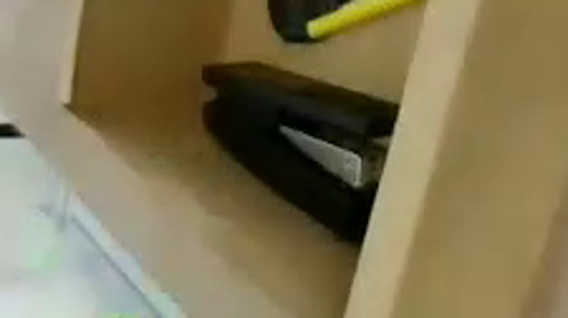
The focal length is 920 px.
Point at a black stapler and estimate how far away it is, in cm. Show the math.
Pixel: (314, 137)
Endpoints: (273, 191), (307, 77)
Apparent size = √((307 − 273)² + (191 − 77)²) = 119 px
True size ≈ 5.6 cm
Depth = focal length × true size ÷ apparent size = 920 × 5.6 ÷ 119 = 43.3 cm
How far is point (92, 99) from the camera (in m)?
0.450
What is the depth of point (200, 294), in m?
0.510
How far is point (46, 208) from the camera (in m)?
0.944
